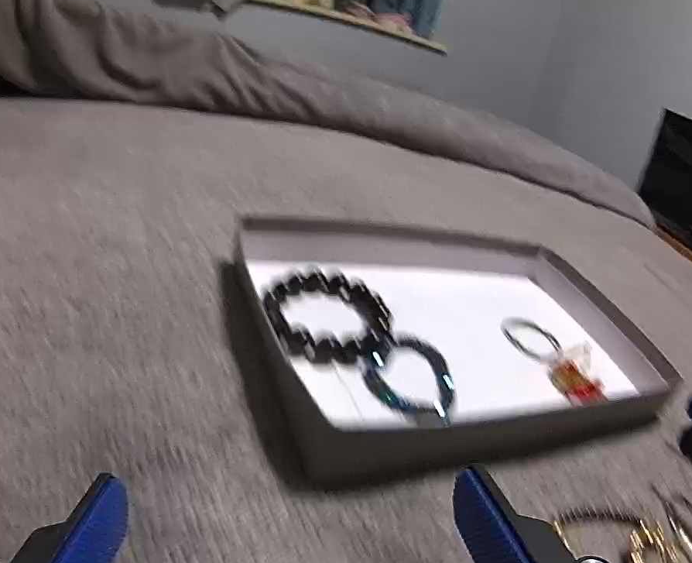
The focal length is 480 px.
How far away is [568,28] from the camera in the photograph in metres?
2.32

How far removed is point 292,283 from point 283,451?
129mm

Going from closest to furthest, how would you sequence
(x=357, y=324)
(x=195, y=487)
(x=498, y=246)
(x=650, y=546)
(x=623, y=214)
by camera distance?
(x=195, y=487) < (x=650, y=546) < (x=357, y=324) < (x=498, y=246) < (x=623, y=214)

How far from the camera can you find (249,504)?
15.8 cm

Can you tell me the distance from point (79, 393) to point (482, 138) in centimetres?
96.2

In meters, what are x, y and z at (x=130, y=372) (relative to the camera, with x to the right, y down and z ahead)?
(-0.099, 0.040, 0.200)

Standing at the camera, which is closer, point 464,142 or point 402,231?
point 402,231

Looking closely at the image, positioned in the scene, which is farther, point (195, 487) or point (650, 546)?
point (650, 546)

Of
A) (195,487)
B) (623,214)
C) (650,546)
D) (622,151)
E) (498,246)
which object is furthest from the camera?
(622,151)

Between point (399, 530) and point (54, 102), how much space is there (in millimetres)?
830

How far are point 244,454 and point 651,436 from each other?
27.6 centimetres

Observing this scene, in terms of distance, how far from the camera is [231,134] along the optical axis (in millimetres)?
678

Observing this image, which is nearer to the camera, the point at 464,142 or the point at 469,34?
the point at 464,142

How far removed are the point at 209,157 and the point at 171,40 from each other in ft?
1.32

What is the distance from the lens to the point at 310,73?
2.905 feet

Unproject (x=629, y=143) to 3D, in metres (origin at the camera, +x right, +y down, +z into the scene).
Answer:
(1.399, -0.719, 1.985)

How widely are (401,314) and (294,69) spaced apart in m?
0.73

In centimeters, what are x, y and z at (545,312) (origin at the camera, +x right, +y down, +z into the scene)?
(17.2, 2.2, 38.6)

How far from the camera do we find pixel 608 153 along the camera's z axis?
210.8 centimetres

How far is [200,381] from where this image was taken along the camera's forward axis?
20.9 centimetres

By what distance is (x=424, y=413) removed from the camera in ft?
0.76

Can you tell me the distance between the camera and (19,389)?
0.549 ft

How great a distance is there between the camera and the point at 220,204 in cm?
42.0
